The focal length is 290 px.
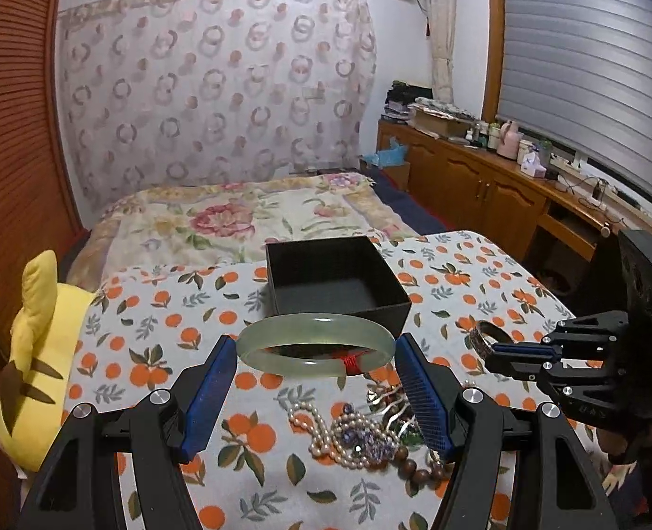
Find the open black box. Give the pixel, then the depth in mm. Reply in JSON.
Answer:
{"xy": [336, 281], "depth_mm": 378}

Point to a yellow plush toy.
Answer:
(35, 354)

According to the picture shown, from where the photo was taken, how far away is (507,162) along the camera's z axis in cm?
138.9

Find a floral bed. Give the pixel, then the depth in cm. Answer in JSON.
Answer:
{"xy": [242, 217], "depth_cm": 110.7}

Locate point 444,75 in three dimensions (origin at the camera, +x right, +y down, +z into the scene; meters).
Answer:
(0.916, -1.441, 1.729)

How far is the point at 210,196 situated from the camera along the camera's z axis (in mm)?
1252

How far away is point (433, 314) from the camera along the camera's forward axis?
1.114 feet

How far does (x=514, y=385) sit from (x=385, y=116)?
2.35 metres

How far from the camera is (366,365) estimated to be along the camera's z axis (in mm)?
139

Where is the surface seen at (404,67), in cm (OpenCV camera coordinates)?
(67.6, -165.1, 195.8)

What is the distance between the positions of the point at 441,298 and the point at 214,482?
0.33 meters

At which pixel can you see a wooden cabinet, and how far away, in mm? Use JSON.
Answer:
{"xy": [482, 180], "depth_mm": 1425}

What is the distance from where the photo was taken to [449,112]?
1548 mm

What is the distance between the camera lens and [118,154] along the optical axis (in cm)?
153.1

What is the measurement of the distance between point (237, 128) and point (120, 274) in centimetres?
164.2

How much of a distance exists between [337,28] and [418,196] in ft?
4.63

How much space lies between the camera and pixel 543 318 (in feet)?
1.11

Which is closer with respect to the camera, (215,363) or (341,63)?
(215,363)

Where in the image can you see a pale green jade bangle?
(315, 326)

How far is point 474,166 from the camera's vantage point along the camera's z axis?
4.784 ft

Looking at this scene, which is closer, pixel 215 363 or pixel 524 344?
pixel 215 363

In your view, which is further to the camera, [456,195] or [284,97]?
[284,97]
